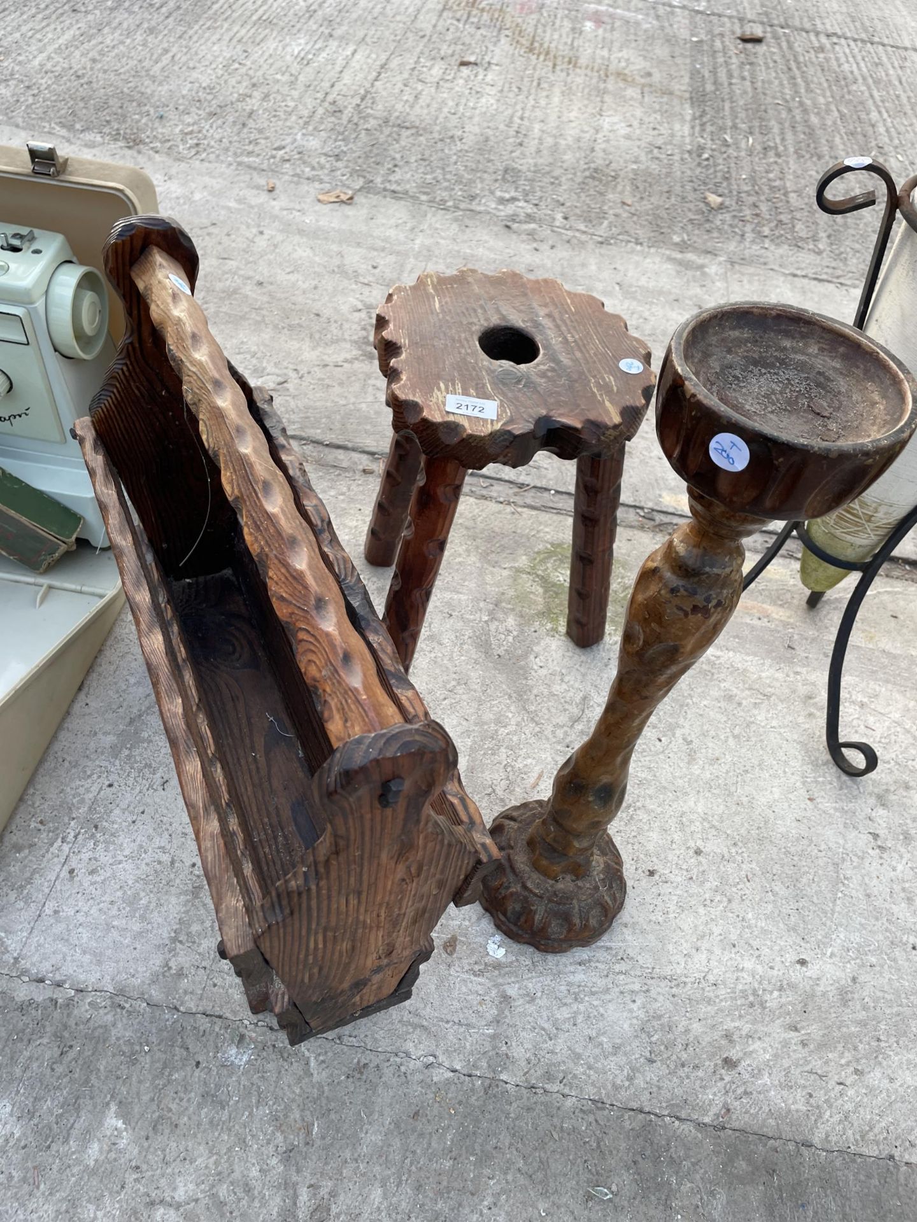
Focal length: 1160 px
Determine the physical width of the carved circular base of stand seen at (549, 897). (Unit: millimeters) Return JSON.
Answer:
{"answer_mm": 160}
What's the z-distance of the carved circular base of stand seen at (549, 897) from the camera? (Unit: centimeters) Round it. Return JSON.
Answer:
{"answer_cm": 123}
